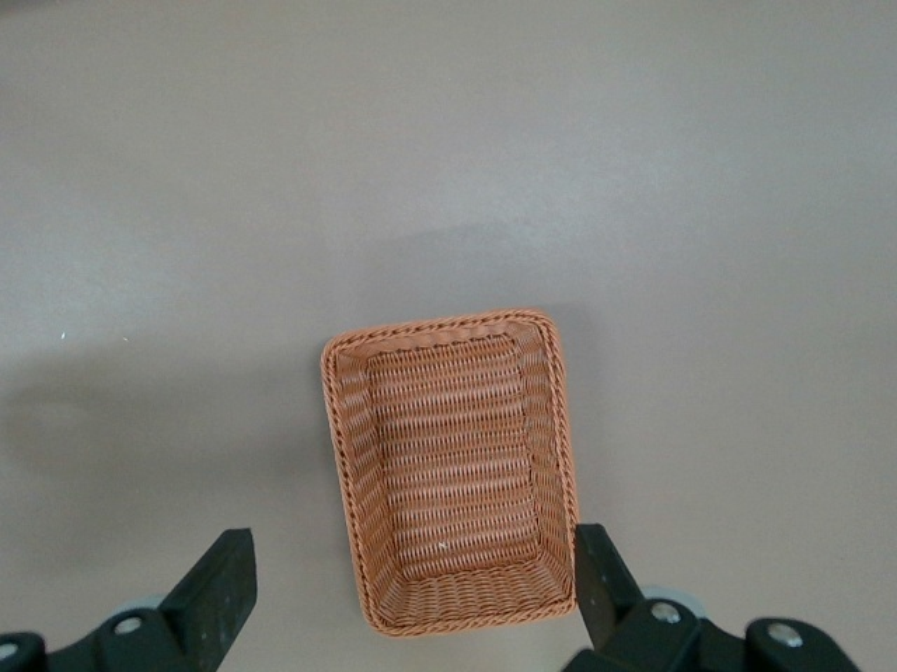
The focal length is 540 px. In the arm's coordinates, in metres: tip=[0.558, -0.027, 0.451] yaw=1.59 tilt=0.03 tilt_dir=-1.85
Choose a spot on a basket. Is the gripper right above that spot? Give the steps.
Basket: at (446, 409)
Spot straight below the gripper: (450, 350)
Offset right in the image ≈ -0.005 m
Offset up in the image ≈ -0.067 m
Image right, in the arm's axes = (cos(yaw), sin(yaw)) = (cos(1.59), sin(1.59)) = (-0.019, 1.000)
Image up, in the arm's axes = (-sin(yaw), cos(yaw)) = (-1.000, -0.019)
Move = offset right * image right + offset up * image up = -0.005 * (-0.019, 1.000) + (-0.067) * (-1.000, -0.019) = (0.067, -0.004) m
New position = tip + move = (0.558, -0.027) + (0.067, -0.004) = (0.625, -0.031) m
Length of the move = sqrt(0.067^2 + (-0.004)^2) = 0.067 m
Lined up (within 0.02 m)? 0.067 >= 0.02, so no
